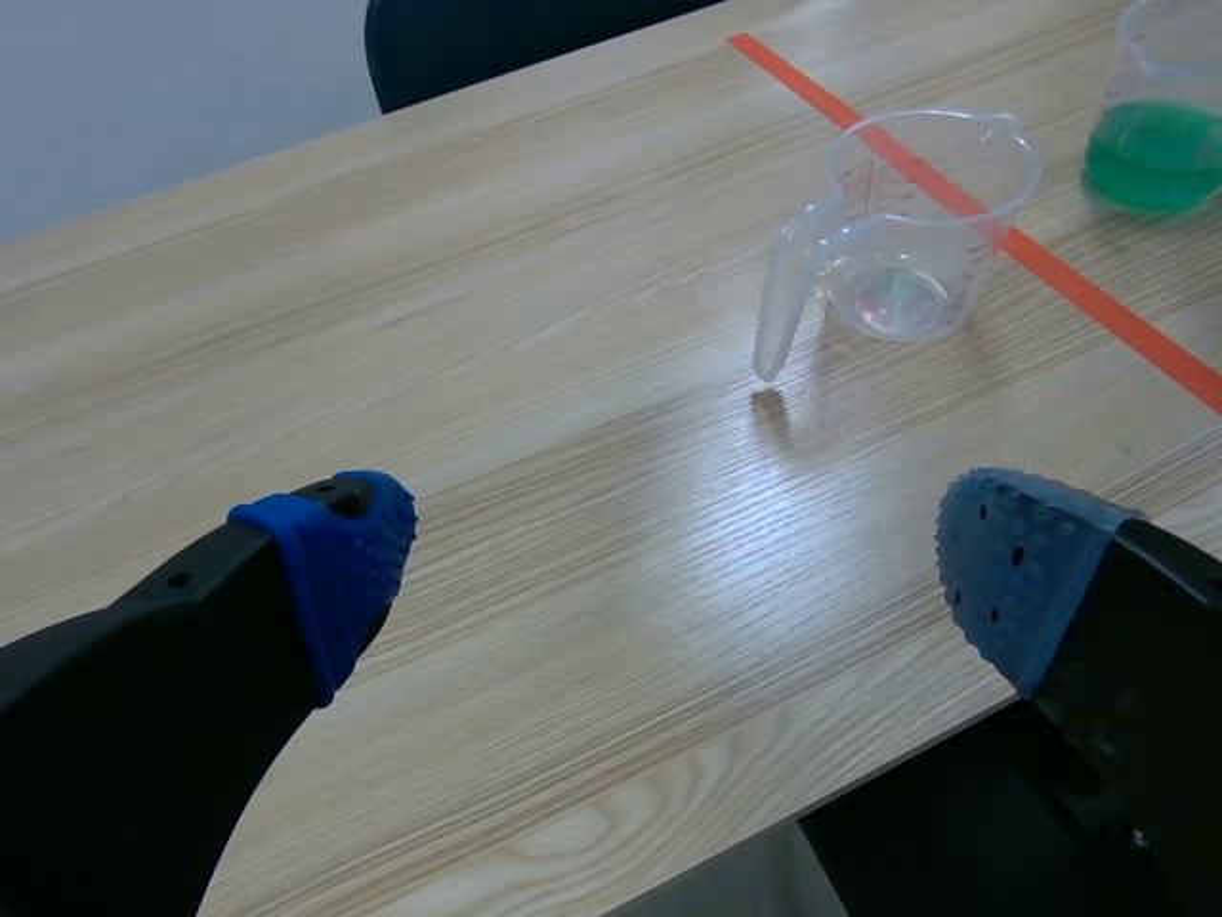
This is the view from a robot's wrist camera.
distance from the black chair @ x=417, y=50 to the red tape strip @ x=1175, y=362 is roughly 577 mm
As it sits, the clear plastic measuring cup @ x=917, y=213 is 85 mm tall.
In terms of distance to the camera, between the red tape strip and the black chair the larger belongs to the black chair.
